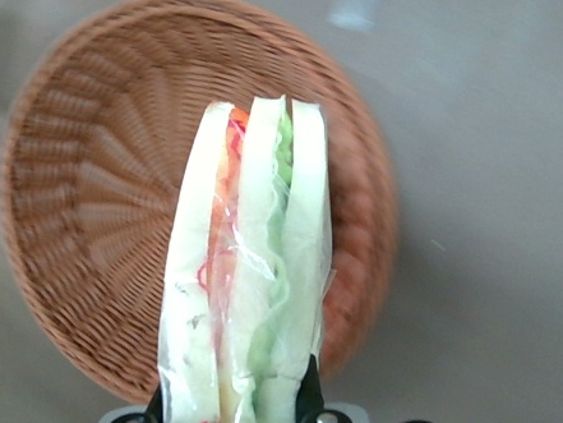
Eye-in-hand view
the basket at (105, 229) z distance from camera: 40.6 cm.
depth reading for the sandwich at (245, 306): 13.8 cm.
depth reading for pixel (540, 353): 34.9 cm.
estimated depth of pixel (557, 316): 34.3 cm.
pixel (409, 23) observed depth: 34.0 cm.
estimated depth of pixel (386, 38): 34.5 cm.
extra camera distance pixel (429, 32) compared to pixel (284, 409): 20.7 cm.
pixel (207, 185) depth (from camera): 16.7 cm.
